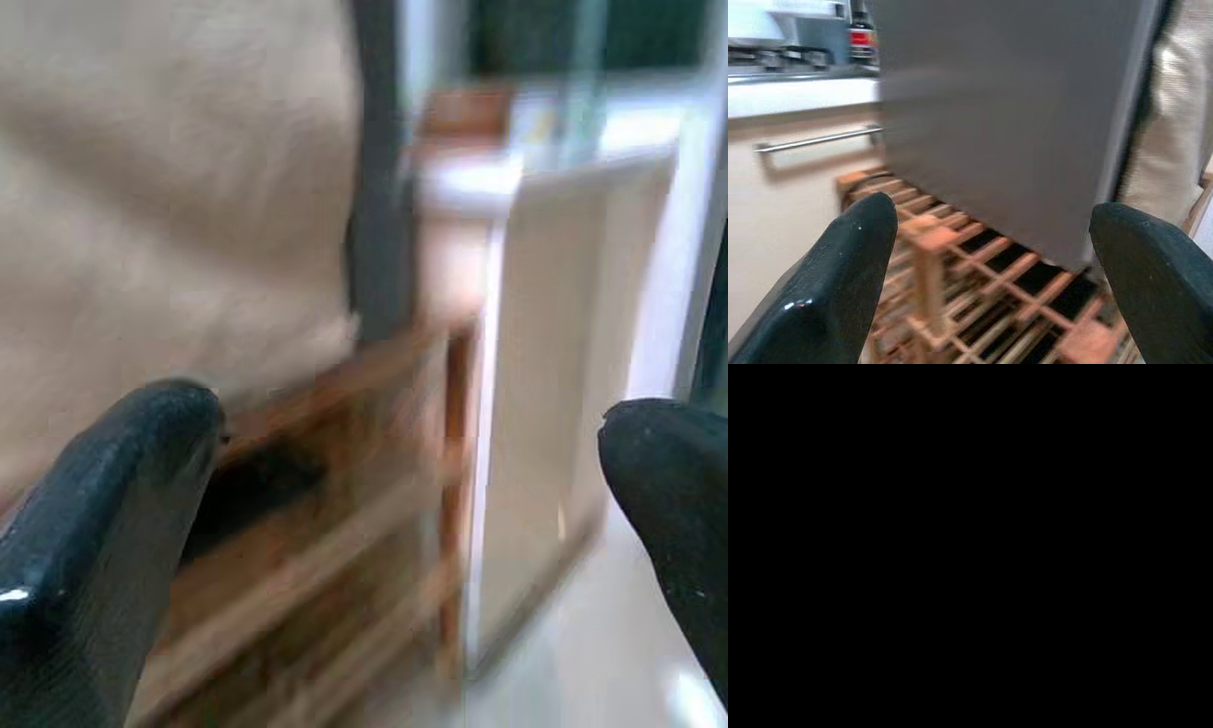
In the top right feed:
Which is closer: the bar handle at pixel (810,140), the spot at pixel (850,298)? The spot at pixel (850,298).
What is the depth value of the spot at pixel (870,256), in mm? 75 millimetres.
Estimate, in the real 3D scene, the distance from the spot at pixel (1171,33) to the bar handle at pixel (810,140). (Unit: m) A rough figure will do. 0.51 metres.
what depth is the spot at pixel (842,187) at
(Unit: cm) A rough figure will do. 57 centimetres.
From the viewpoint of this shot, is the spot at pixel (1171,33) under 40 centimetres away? Yes.
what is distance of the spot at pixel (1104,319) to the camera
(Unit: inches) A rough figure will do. 13 inches.
